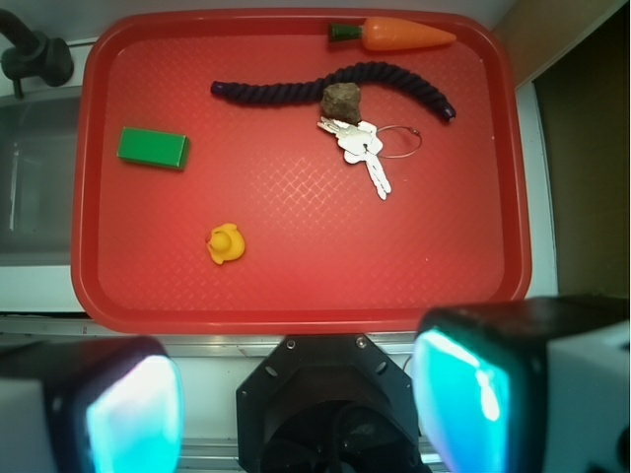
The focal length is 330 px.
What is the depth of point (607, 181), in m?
0.24
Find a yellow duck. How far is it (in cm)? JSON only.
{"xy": [225, 244], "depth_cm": 26.5}
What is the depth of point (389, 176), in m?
0.29
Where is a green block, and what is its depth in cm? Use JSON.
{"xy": [154, 149], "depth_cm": 27.7}
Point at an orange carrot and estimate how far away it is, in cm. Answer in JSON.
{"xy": [399, 33], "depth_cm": 29.2}
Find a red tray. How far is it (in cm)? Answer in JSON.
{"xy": [295, 286], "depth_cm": 28.6}
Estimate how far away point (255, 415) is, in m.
0.25
